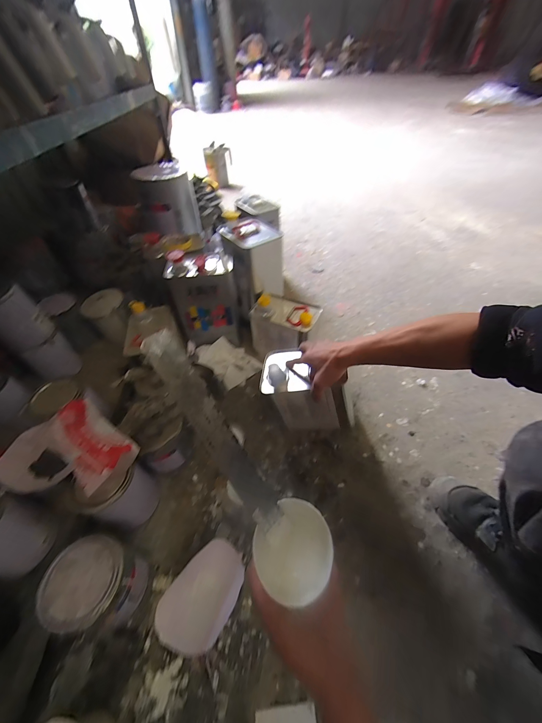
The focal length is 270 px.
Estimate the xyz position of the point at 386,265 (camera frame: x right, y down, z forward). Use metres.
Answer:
(0.491, -0.407, 1.150)

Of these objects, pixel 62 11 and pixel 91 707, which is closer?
pixel 91 707

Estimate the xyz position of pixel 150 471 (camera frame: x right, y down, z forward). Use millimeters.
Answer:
(-249, 228, 562)

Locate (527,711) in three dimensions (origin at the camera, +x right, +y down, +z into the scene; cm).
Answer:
(34.4, 46.9, 36.3)

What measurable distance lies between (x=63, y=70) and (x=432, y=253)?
1.305 metres

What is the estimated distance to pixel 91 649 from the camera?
1.369 ft

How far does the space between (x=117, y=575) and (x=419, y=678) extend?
17.88 inches

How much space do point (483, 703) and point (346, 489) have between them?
30.9 cm

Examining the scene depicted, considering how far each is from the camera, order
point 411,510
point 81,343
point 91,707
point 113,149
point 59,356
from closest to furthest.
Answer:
point 91,707 < point 411,510 < point 59,356 < point 81,343 < point 113,149

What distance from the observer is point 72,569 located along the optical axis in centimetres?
38.2

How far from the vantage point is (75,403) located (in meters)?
0.448

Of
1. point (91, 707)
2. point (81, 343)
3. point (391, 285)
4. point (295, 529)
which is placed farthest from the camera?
point (391, 285)

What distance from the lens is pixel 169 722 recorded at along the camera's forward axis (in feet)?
1.219

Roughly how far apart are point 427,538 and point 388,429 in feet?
0.727

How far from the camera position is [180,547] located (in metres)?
0.509

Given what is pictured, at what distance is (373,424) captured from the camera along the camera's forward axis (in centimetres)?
66.2

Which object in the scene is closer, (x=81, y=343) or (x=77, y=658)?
(x=77, y=658)

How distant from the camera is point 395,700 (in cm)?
37.1

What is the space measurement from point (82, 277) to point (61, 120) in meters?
0.511

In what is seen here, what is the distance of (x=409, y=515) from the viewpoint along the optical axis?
529 mm

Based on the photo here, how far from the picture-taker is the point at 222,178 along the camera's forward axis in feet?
5.857

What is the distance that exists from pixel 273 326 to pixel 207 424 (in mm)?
489

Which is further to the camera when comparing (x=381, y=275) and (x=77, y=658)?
(x=381, y=275)
